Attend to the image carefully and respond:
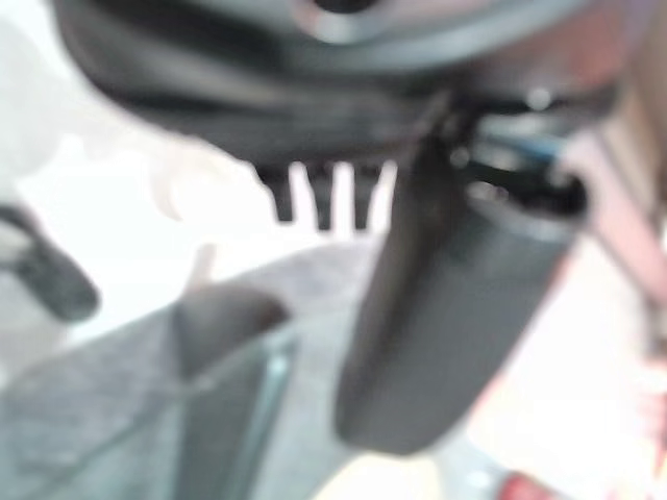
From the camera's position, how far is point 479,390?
9.7 cm

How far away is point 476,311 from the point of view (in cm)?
5.5

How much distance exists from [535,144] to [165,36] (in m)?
0.053

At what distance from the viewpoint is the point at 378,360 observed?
10.2 centimetres

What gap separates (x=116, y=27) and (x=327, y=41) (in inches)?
0.99

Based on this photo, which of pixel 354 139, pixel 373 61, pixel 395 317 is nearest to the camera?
pixel 373 61

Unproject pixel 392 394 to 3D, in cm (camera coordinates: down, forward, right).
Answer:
(4.6, 11.0, 1.5)

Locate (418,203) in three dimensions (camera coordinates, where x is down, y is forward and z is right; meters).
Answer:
(-0.011, 0.060, 0.013)

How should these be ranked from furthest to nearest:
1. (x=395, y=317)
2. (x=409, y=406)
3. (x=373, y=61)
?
(x=409, y=406) → (x=395, y=317) → (x=373, y=61)

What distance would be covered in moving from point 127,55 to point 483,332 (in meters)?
0.069

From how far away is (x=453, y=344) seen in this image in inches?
3.39

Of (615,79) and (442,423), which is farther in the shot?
(442,423)

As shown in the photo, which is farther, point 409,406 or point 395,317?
point 409,406

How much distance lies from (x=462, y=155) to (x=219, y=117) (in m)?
0.041

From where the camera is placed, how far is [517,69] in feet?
0.131

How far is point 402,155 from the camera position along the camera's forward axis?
0.208 ft

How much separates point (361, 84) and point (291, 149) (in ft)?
0.090

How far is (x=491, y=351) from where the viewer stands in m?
0.061

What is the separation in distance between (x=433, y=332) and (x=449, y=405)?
3.8 centimetres

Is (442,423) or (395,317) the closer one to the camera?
(395,317)

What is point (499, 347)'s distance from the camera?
0.060 metres

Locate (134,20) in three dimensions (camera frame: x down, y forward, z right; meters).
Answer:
(-0.028, 0.037, -0.025)

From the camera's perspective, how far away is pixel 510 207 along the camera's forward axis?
1.68 inches
